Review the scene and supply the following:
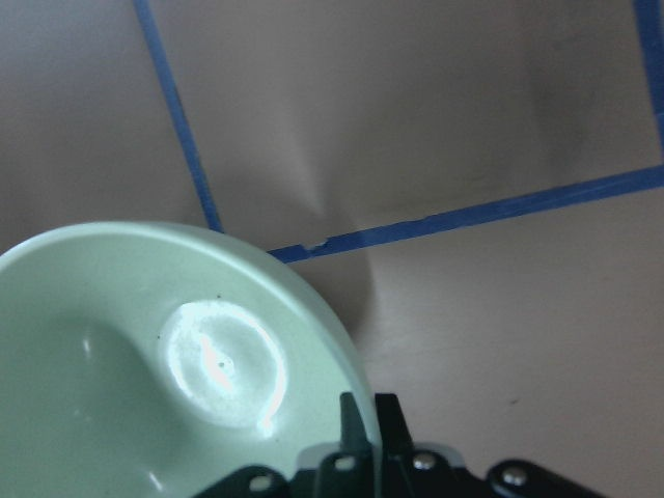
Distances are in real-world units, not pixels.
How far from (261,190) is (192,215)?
0.05 m

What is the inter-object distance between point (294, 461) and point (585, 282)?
163 millimetres

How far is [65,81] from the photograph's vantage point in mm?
308

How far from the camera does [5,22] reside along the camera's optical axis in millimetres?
311

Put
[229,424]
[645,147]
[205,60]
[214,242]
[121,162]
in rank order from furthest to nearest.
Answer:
1. [121,162]
2. [205,60]
3. [645,147]
4. [229,424]
5. [214,242]

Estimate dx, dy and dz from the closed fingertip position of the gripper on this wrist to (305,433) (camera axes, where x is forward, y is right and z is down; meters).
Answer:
(0.017, -0.022, 0.009)

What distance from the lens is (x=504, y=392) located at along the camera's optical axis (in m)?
0.27

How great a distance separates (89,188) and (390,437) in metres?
0.28

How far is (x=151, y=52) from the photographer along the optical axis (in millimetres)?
281

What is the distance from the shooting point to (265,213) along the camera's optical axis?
287mm

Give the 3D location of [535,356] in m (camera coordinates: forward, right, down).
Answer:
(0.256, 0.108, 0.056)

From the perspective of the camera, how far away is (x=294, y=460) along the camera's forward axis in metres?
0.18

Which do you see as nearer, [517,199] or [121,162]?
[517,199]

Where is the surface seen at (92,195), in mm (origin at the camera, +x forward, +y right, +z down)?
(328, -164, -38)

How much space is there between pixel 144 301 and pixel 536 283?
18.6 cm

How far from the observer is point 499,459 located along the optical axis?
28.0cm

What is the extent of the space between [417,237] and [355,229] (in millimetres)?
35

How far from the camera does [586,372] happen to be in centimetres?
24.9

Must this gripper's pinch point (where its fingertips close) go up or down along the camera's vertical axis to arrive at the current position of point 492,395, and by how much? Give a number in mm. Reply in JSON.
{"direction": "down", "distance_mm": 24}

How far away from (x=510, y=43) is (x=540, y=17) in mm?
15

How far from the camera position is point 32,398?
173mm

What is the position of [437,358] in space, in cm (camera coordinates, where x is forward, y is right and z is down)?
(27.5, 5.9, 6.1)

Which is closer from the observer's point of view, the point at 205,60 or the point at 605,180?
the point at 605,180

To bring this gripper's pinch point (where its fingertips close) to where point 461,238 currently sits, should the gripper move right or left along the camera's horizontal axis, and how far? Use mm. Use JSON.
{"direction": "right", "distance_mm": 54}

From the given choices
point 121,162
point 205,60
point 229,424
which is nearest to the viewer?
point 229,424

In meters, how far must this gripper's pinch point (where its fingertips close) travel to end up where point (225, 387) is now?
0.06
